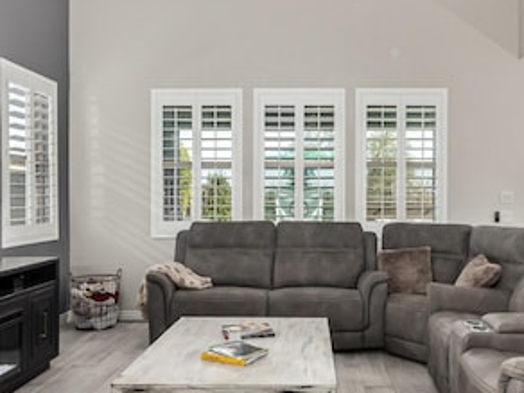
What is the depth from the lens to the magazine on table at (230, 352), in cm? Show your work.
Edge pixels: (201, 353), (267, 353)
Physical span across the line of sight ≈ 32.3 cm
Apparent span = 267 - 201 = 66 px
Focal length ≈ 610 px
Depth = focal length · physical span / apparent span = 610 · 32.3 / 66 = 298.5 cm
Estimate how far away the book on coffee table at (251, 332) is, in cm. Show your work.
Edge pixels: (221, 333), (273, 328)
Physical span across the line of sight ≈ 30.0 cm
Apparent span = √((273 - 221)² + (333 - 328)²) = 52 px
Depth = focal length · physical span / apparent span = 610 · 30.0 / 52 = 351.9 cm
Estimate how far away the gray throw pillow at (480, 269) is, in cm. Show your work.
Edge pixels: (457, 276), (501, 276)
Physical span across the line of sight ≈ 31.1 cm
Apparent span = 501 - 457 = 44 px
Depth = focal length · physical span / apparent span = 610 · 31.1 / 44 = 431.2 cm
